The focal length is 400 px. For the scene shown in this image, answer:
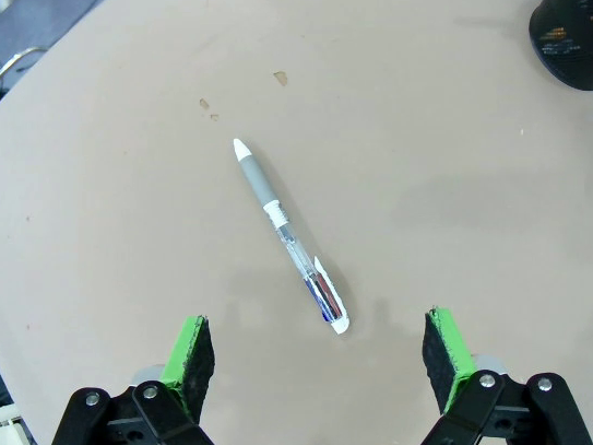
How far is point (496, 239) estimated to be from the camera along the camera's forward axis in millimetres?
228

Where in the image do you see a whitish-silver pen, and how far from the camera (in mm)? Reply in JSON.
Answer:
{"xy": [288, 243], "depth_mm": 242}

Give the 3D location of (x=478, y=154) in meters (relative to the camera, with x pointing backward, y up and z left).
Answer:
(-0.234, 0.043, -0.118)

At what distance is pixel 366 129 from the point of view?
0.813 feet

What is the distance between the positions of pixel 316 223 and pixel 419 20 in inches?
6.45

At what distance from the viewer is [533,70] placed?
232mm

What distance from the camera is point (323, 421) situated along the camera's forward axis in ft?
0.771

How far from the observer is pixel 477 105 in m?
0.237

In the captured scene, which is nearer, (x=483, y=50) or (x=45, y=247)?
(x=483, y=50)

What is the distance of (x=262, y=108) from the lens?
0.260 metres

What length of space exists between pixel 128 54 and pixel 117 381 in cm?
25.7

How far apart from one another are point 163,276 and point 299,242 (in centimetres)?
9.8

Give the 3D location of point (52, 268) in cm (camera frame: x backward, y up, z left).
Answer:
(-27.8, -3.8, 19.7)

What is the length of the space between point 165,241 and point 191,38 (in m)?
0.155

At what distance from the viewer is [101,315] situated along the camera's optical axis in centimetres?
26.7

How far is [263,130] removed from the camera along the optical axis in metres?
0.259

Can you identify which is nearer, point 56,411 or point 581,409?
point 581,409

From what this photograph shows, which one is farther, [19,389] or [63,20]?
[63,20]
